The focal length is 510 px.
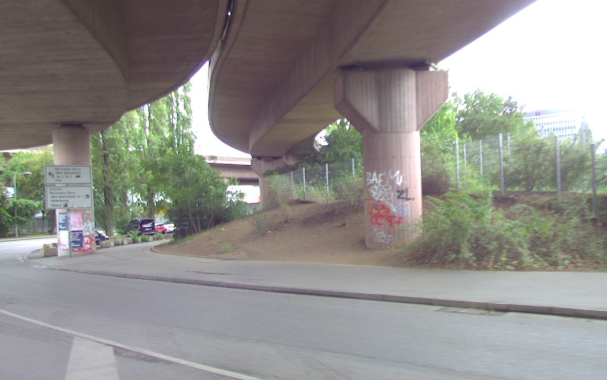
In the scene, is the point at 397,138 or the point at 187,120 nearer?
the point at 397,138

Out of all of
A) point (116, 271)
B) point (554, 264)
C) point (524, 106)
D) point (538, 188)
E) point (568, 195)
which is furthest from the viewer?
point (524, 106)

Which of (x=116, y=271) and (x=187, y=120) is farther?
(x=187, y=120)

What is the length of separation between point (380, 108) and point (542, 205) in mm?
6087

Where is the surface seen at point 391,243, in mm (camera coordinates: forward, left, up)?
(17361, -2946, -1759)

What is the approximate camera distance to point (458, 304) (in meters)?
9.08

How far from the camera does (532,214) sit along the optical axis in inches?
643

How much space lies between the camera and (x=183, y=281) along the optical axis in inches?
560

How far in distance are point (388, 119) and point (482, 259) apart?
5.85 metres

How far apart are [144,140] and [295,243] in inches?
1748

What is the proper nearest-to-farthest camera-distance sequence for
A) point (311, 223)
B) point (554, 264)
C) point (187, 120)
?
1. point (554, 264)
2. point (311, 223)
3. point (187, 120)

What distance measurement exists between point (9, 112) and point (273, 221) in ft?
44.5

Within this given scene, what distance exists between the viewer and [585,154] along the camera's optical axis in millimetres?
17219

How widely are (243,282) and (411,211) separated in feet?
23.4

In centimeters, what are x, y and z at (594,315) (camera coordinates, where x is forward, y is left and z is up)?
(780, -436, -183)

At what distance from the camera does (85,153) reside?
28788 millimetres

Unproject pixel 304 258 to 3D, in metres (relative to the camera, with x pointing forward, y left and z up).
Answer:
(17.76, -0.01, -2.32)

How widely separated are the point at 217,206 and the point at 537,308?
83.6ft

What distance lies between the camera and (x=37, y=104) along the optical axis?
2236 centimetres

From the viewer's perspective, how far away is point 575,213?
1537cm

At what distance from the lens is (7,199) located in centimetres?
6522

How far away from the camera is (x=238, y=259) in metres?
19.1
